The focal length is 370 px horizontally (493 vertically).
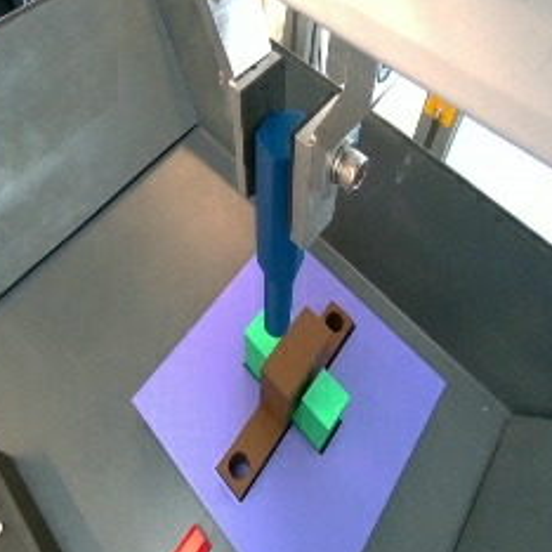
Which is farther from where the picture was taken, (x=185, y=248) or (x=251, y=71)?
(x=185, y=248)

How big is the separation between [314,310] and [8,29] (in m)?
0.471

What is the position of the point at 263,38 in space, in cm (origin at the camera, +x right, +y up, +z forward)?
(-0.5, 6.3, 12.9)

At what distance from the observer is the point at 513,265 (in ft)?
1.242

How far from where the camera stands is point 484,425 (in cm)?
42.6

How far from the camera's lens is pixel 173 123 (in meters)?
0.580

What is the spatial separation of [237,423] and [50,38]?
1.498ft

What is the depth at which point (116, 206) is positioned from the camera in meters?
0.531

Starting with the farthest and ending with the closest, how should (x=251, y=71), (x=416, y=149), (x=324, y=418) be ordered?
(x=416, y=149)
(x=324, y=418)
(x=251, y=71)

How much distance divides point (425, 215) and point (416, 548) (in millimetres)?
263

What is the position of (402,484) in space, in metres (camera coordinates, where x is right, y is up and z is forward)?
(0.135, -0.168, 0.397)

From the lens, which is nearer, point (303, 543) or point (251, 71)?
point (251, 71)

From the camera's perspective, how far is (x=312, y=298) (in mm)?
422

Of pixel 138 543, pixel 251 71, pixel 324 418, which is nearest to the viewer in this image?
pixel 251 71

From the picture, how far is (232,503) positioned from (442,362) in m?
0.283

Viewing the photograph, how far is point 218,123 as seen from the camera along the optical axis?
1.881 ft

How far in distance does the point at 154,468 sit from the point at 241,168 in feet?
1.081

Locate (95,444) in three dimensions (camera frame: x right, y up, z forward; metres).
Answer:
(-0.199, -0.140, 0.395)

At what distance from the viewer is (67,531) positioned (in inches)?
14.16

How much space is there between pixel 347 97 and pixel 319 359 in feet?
0.800

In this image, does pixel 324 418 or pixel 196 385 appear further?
pixel 196 385

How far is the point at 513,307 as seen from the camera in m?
0.392

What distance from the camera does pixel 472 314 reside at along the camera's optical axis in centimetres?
42.3
